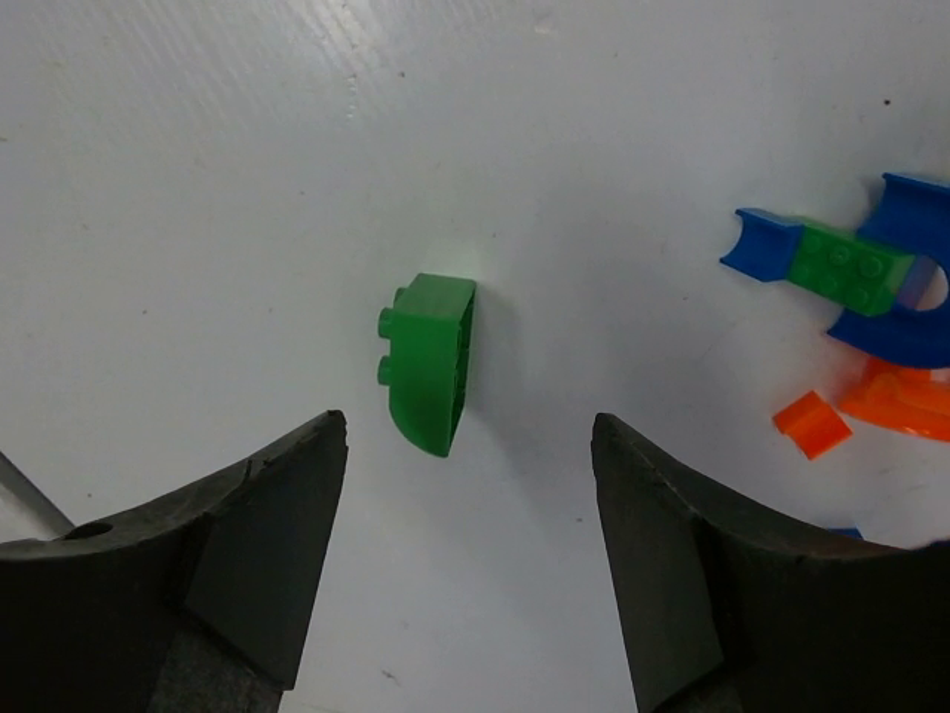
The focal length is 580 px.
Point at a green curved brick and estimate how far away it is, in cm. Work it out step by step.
Pixel: (432, 361)
Endpoints: (413, 443), (430, 273)
Span in the image = sqrt((430 - 413)**2 + (443 - 273)**2) = 171 px
Physical span ~ 5.3 cm
Depth = focal length * physical span / span in the image = 580 * 5.3 / 171 = 18.0 cm
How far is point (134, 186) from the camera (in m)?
0.186
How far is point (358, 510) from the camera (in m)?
0.238
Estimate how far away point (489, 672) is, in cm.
27.6
